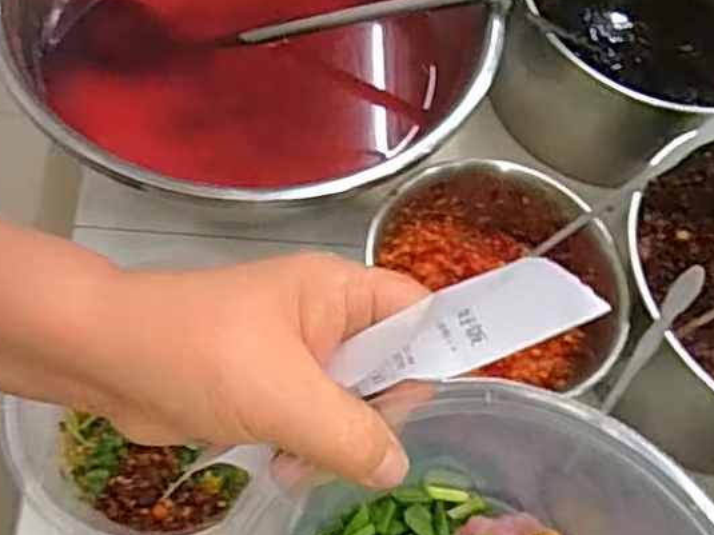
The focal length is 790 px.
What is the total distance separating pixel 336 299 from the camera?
256mm

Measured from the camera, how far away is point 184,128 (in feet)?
1.924

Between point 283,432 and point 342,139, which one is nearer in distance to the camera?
point 283,432

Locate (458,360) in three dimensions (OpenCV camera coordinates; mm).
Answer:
(30, 28, 255)

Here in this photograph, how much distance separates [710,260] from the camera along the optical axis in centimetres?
61.6

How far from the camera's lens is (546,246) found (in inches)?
21.43

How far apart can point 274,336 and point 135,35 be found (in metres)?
0.439

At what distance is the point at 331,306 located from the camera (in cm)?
25.6

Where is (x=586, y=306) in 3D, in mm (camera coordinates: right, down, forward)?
(65, 10, 238)

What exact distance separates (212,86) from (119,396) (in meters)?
0.397

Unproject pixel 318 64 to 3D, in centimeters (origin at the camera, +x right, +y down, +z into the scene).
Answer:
(-3.1, -15.7, 59.7)

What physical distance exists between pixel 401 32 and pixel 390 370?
0.385 m

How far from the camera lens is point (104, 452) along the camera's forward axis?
18.89 inches

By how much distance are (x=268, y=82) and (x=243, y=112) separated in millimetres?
31

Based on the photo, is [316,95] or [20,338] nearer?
[20,338]

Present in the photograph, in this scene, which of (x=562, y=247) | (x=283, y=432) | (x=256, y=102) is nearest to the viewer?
(x=283, y=432)

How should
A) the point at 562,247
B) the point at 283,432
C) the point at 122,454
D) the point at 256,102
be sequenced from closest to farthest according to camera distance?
1. the point at 283,432
2. the point at 122,454
3. the point at 562,247
4. the point at 256,102

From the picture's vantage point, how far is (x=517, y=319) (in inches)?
9.69

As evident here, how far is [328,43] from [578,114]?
0.666 feet

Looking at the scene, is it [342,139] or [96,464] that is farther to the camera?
[342,139]

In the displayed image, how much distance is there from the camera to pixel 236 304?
243mm

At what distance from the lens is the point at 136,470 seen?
18.56 inches
